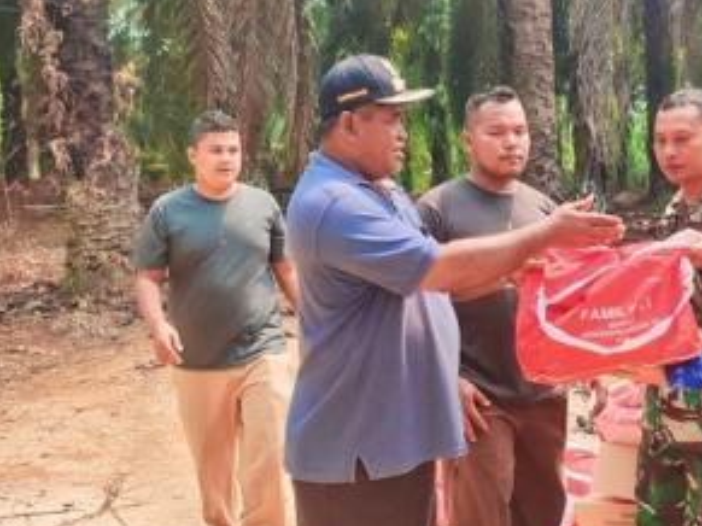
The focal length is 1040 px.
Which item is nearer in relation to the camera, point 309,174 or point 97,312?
point 309,174

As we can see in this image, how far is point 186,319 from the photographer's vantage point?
175 inches

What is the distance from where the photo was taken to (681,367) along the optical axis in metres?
2.72

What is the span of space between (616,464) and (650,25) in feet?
66.0

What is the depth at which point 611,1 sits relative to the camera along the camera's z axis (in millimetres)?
8649

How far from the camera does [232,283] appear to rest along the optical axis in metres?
4.40

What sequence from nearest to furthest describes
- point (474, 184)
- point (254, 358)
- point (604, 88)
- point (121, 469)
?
1. point (474, 184)
2. point (254, 358)
3. point (121, 469)
4. point (604, 88)

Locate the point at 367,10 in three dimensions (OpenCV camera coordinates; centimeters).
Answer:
(34, -492, 2035)

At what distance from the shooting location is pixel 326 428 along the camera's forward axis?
2.83 metres

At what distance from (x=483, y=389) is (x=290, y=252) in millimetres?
1002

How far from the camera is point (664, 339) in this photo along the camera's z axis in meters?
2.71

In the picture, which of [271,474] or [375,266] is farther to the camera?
[271,474]

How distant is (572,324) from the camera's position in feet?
9.38

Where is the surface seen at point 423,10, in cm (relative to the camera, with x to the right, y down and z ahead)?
(150, -519, 2135)

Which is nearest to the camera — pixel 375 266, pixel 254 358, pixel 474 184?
pixel 375 266

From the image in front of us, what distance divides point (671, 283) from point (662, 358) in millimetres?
205

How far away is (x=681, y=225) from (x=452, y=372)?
1.06 m

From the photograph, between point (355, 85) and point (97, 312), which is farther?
point (97, 312)

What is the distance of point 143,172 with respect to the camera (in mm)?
22999

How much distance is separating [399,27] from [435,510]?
1907 cm

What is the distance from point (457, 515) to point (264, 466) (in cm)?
116

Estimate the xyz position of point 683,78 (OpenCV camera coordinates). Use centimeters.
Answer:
(699, -388, 2135)

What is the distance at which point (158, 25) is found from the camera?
1094cm
